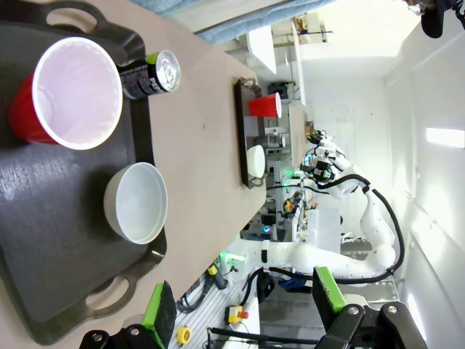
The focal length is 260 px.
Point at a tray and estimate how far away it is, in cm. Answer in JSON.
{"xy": [62, 254], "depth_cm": 28.3}
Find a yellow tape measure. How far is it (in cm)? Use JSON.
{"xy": [184, 332], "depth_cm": 76.9}
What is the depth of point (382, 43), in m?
3.190
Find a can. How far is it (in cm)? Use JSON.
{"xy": [147, 76], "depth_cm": 33.4}
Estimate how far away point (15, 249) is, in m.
0.217
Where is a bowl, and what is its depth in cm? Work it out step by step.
Position in the image: (136, 194)
Endpoints: (135, 163), (135, 243)
Size in pixels = 243 − 163 = 80 px
Physical size ≈ 10.9 cm
Depth = focal length × physical size ÷ size in pixels = 260 × 10.9 ÷ 80 = 35.4 cm
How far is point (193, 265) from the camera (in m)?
0.585
